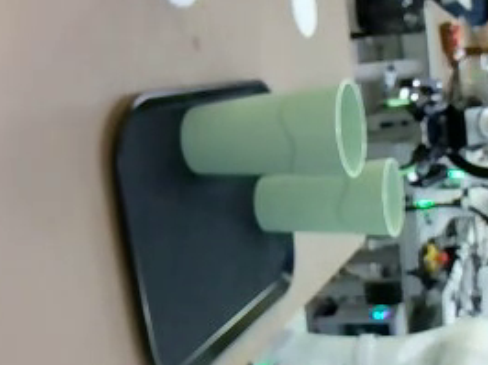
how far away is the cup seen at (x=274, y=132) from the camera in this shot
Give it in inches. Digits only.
22.8
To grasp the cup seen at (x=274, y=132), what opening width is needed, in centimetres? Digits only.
7.1
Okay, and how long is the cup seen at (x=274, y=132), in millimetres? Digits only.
177
